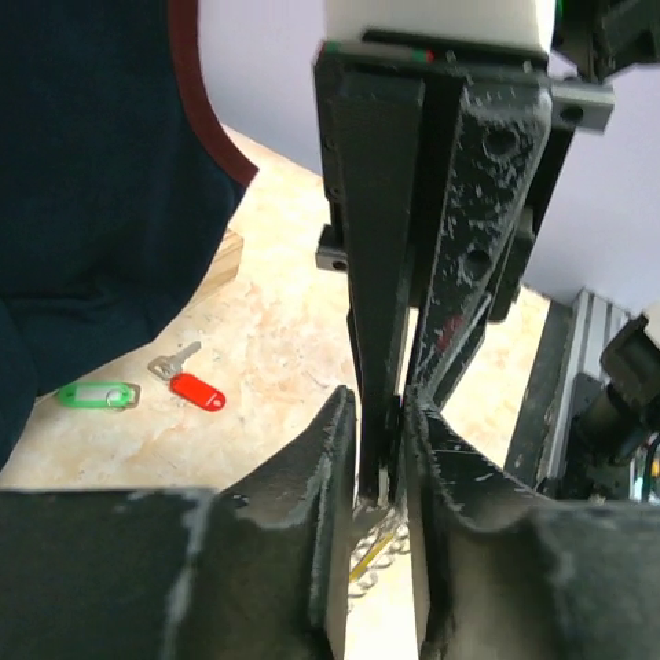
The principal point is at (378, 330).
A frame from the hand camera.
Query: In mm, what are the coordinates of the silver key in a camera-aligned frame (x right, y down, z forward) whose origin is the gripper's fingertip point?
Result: (-179, 12, 299)
